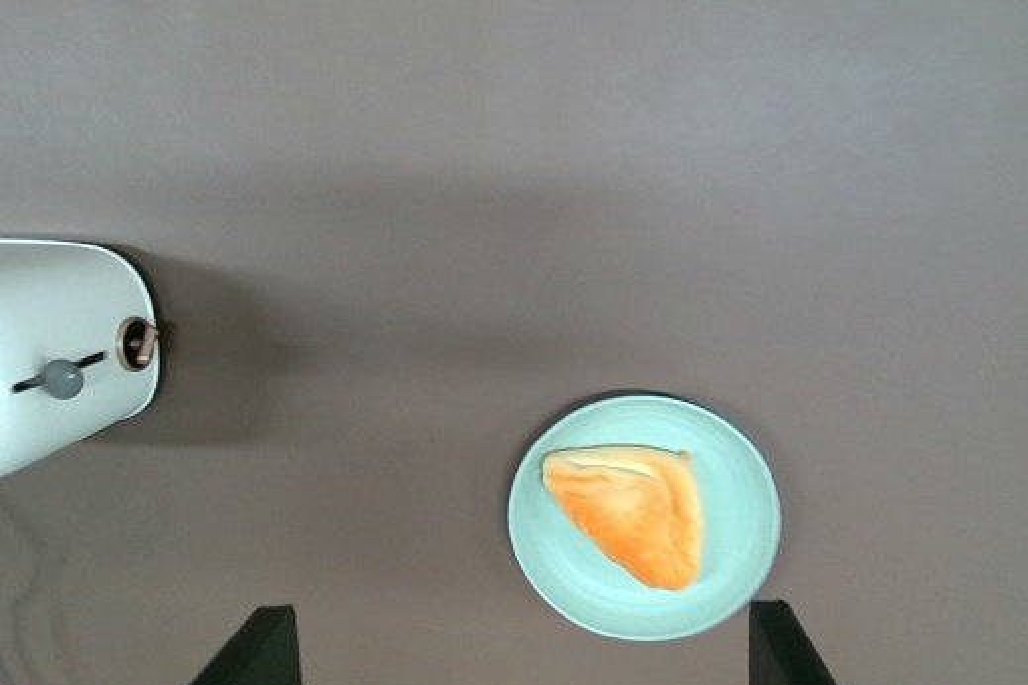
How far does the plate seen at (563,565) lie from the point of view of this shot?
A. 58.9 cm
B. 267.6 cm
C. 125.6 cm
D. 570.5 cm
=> A
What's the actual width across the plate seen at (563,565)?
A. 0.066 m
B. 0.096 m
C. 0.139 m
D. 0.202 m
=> D
